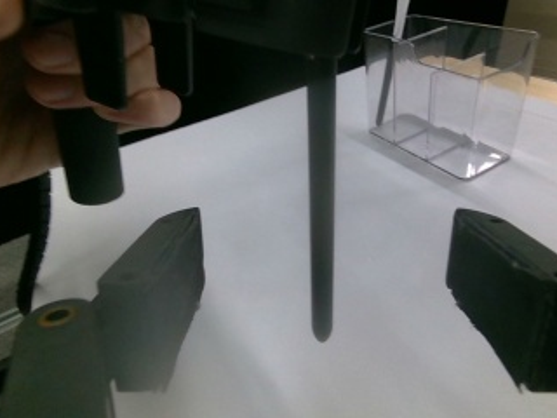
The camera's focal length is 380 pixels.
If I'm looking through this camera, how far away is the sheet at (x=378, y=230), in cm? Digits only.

27.2

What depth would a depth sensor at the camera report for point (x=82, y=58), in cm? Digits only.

11.1

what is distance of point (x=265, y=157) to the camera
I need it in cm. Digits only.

38.8

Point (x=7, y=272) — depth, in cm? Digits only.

141.3

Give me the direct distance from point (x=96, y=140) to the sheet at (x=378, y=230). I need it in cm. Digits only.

19.2

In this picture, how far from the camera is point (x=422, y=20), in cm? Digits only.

33.4

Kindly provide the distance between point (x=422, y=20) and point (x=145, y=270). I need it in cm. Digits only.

35.5

